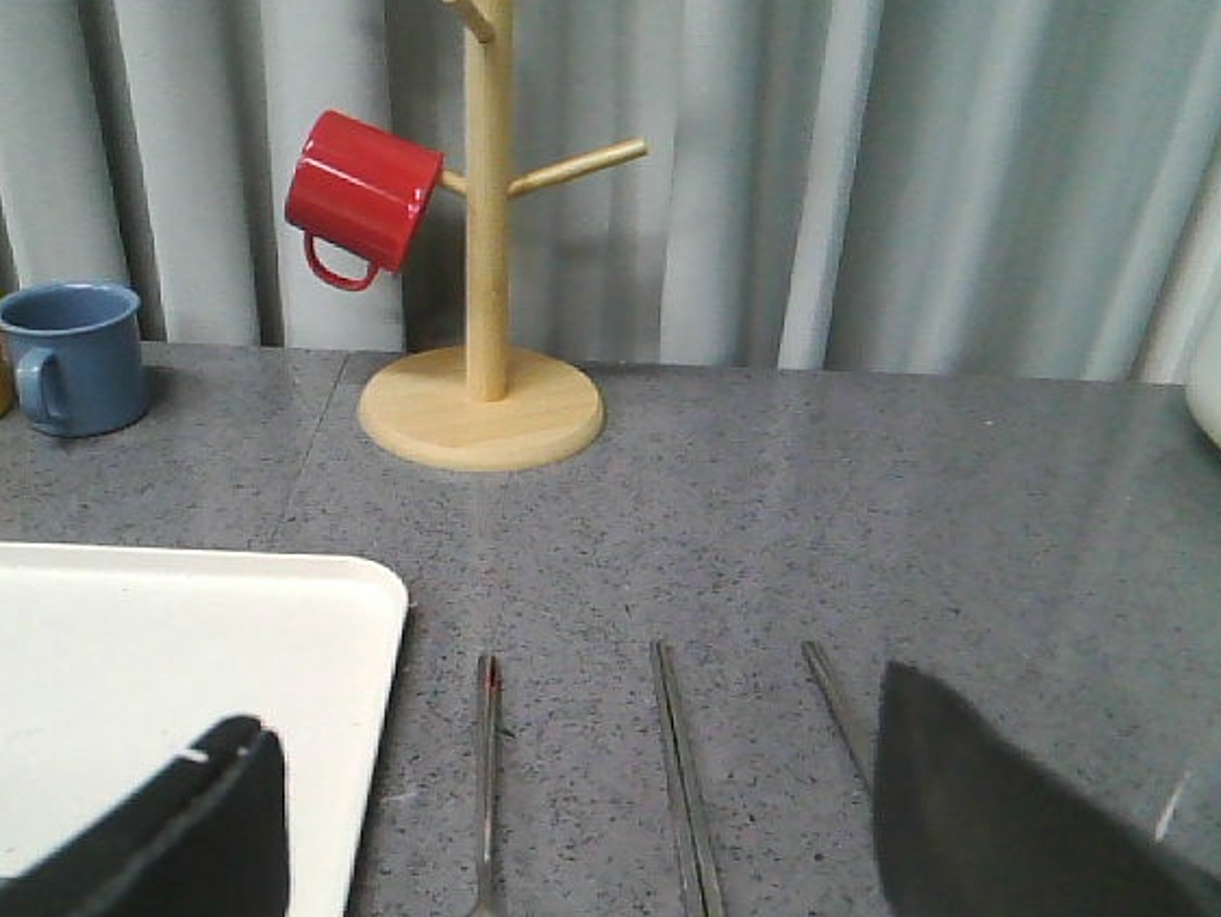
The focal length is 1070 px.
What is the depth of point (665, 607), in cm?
50.4
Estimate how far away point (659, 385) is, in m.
0.705
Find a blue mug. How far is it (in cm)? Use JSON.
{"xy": [68, 333], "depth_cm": 57.9}
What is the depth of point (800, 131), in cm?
67.1
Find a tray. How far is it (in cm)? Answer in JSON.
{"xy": [48, 670], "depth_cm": 44.3}
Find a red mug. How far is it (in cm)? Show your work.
Location: (363, 181)
Edges: (291, 181), (413, 229)
Size in the image = sqrt((413 - 291)^2 + (229 - 181)^2) = 131 px
Physical size: about 6.7 cm
Depth = focal length * physical size / size in the image = 1070 * 6.7 / 131 = 54.7 cm
